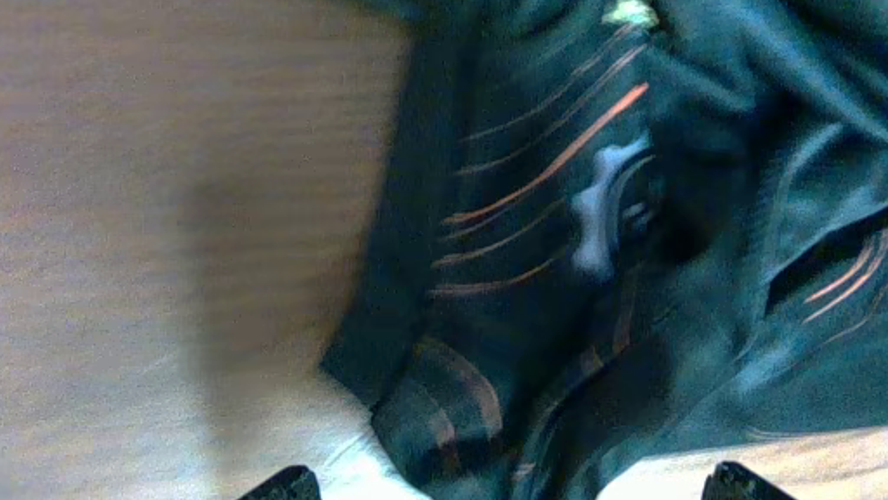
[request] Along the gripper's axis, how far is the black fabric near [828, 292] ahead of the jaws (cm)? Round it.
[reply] 6
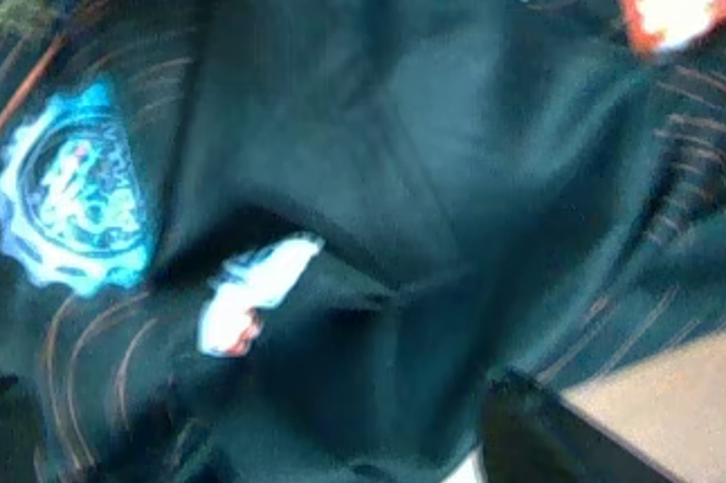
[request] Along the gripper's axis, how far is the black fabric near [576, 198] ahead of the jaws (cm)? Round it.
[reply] 11
